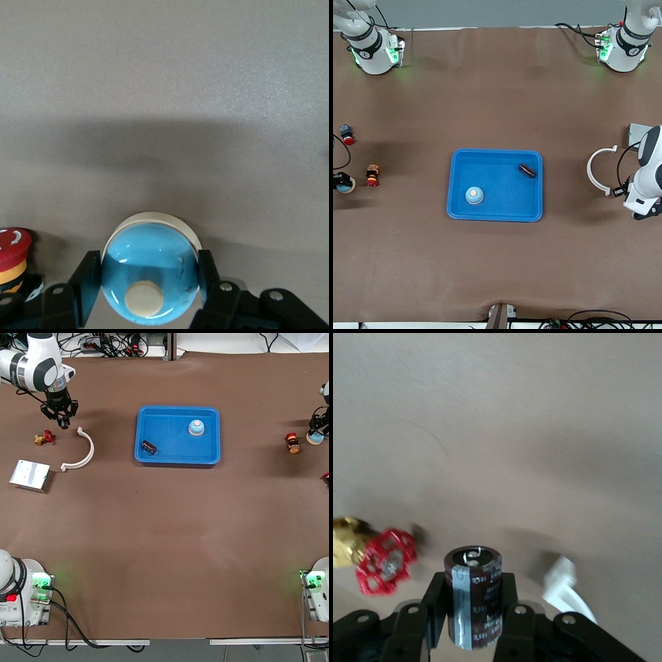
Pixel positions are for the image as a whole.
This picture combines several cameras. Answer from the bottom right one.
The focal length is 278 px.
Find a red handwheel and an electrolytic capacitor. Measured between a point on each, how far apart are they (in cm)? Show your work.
Red handwheel: at (371, 552), depth ≈ 18.4 cm
Electrolytic capacitor: at (472, 594), depth ≈ 13.1 cm
Offset across the image ≈ 7.2 cm
Depth offset = 18.4 − 13.1 = 5.3 cm
Distance = √(offset across the image² + depth offset²) = √(7.2² + 5.3²) = 8.9 cm
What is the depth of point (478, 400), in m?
0.184
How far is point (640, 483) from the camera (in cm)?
17.8
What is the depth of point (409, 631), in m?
0.099
